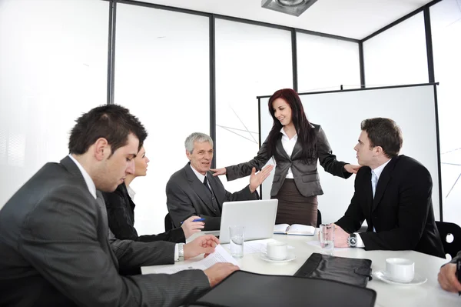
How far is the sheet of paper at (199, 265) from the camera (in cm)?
125.9
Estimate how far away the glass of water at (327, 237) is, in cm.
136.7
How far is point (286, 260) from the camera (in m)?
1.279
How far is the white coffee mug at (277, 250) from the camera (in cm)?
125.6
